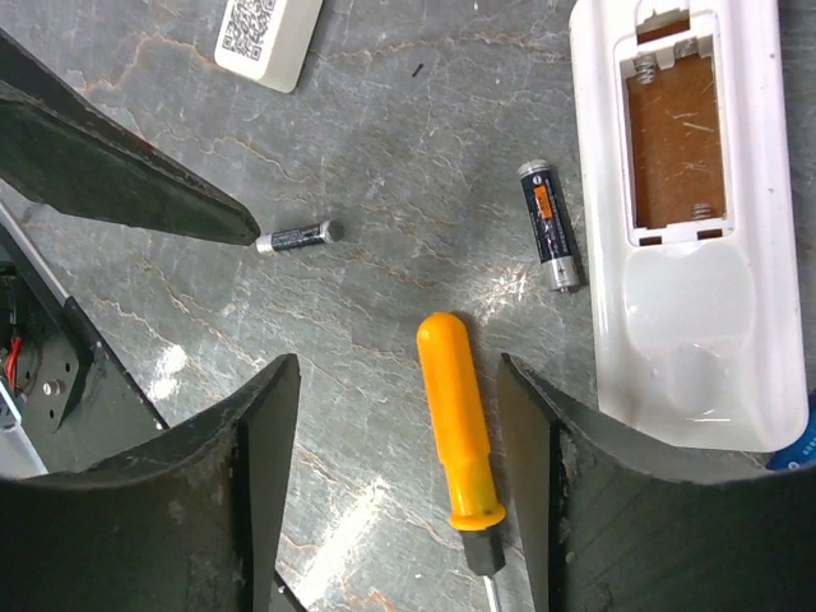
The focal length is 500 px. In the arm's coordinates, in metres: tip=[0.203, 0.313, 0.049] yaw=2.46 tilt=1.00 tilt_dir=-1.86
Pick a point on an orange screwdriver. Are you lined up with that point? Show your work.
Orange screwdriver: pixel (457, 421)
Spot straight below the gripper: (438, 359)
Gap right in the picture ≈ 0.006 m
Gap up in the picture ≈ -0.021 m
Picture right, in the arm's axes = (cos(yaw), sin(yaw)) = (cos(2.46), sin(2.46)) = (-0.777, 0.630)
Picture up, in the arm's axes = (-sin(yaw), cos(yaw)) = (-0.630, -0.777)
Move = gap right · picture right + gap up · picture up = 0.006 · (-0.777, 0.630) + (-0.021) · (-0.630, -0.777) = (0.009, 0.020) m
Goal = tip + move = (0.203, 0.313) + (0.009, 0.020) = (0.212, 0.333) m
Length of the move = √(0.009² + 0.020²) = 0.022 m
Lined up (within 0.02 m)? 0.022 ≥ 0.02, so no
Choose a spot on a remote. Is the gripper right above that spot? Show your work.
Remote: pixel (752, 255)
Spot straight below the gripper: (438, 359)
Gap right in the picture ≈ 0.091 m
Gap up in the picture ≈ 0.030 m
Picture right, in the arm's axes = (cos(yaw), sin(yaw)) = (cos(2.46), sin(2.46)) = (-0.777, 0.630)
Picture up, in the arm's axes = (-sin(yaw), cos(yaw)) = (-0.630, -0.777)
Move = gap right · picture right + gap up · picture up = 0.091 · (-0.777, 0.630) + 0.030 · (-0.630, -0.777) = (-0.090, 0.034) m
Goal = tip + move = (0.203, 0.313) + (-0.090, 0.034) = (0.113, 0.347) m
Length of the move = √((-0.090)² + 0.034²) = 0.096 m
Lined up (within 0.02 m)? 0.096 ≥ 0.02, so no
